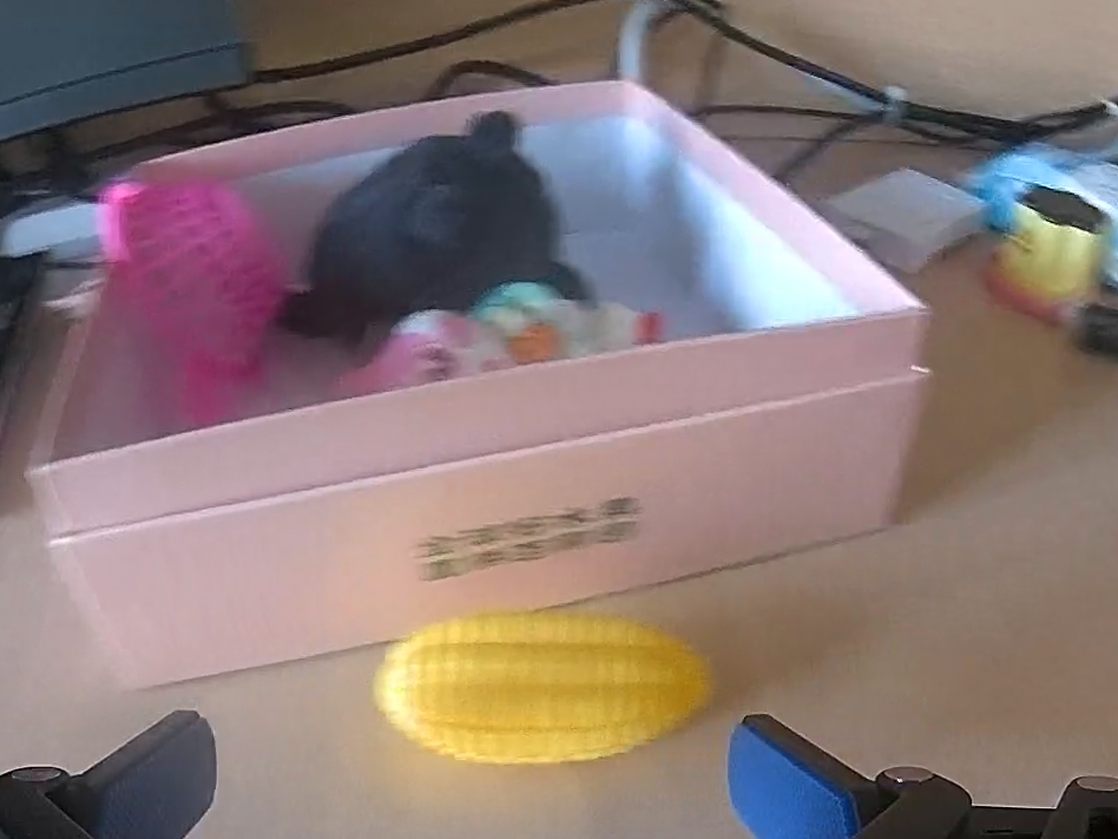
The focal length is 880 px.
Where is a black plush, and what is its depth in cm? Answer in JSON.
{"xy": [429, 229], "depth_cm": 23.9}
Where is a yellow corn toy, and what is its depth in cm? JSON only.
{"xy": [544, 707], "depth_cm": 17.0}
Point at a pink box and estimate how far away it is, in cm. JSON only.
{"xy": [491, 489], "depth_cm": 18.2}
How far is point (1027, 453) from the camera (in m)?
0.239
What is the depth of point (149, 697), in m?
0.203
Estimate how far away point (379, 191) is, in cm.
25.2
